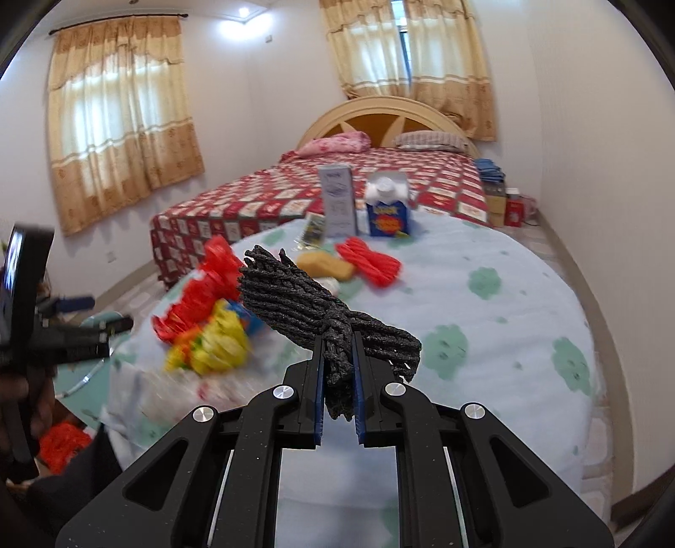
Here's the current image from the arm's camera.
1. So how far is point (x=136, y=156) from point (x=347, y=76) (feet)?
7.0 feet
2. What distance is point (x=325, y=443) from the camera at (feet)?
0.5 feet
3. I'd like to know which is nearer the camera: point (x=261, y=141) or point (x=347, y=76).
point (x=347, y=76)
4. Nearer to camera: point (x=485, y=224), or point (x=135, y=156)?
point (x=485, y=224)
